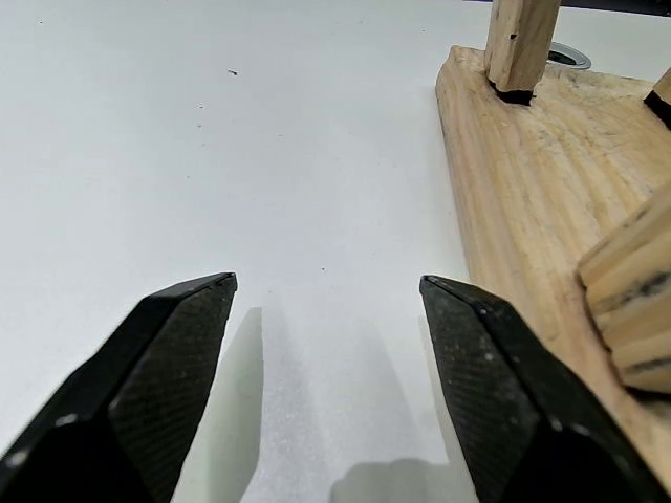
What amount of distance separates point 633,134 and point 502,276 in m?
0.132

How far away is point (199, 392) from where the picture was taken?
0.077 metres

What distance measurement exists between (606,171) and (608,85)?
0.109 m

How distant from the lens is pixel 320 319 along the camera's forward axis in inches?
4.19

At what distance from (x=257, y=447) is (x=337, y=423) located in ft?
0.072

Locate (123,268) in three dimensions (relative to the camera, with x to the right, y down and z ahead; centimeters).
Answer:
(-7.4, 0.0, 11.1)

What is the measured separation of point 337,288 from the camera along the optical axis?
11.4 centimetres

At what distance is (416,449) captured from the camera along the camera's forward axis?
8.7 cm

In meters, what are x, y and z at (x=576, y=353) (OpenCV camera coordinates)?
(0.063, 0.022, 0.083)

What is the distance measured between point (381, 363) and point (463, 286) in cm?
3.6

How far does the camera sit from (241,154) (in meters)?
0.152

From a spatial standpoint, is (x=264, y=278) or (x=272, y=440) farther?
(x=264, y=278)

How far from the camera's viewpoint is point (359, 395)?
0.093 meters

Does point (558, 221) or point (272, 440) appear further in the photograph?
point (558, 221)

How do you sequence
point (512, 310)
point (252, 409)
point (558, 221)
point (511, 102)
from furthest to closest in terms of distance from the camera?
point (511, 102)
point (558, 221)
point (252, 409)
point (512, 310)

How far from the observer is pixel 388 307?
11.1 centimetres

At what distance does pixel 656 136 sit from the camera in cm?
16.5

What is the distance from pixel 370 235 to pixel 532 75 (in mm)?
124

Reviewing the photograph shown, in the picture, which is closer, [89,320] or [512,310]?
[512,310]

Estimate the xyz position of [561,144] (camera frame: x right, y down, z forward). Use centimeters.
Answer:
(10.5, -5.8, 14.7)

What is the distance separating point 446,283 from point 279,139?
11.9 centimetres

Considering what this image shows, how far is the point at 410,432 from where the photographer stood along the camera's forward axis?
0.291ft

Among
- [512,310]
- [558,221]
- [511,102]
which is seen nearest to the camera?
[512,310]
